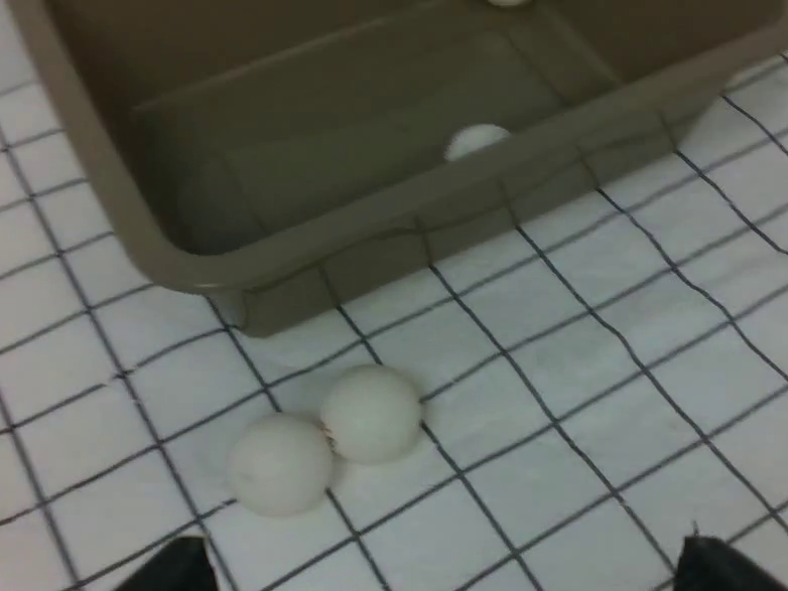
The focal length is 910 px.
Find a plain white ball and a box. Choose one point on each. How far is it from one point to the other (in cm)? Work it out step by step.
Plain white ball: at (282, 456), depth ~ 33.2 cm
Box: at (264, 114), depth ~ 47.7 cm
Gap across the image ~ 17.0 cm
Depth gap = 47.7 - 33.2 = 14.5 cm
Total distance = sqrt(gap across the image**2 + depth gap**2) = sqrt(17.0**2 + 14.5**2) = 22.3 cm
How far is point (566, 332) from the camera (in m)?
0.406
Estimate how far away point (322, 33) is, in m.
0.507
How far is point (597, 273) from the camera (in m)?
0.425
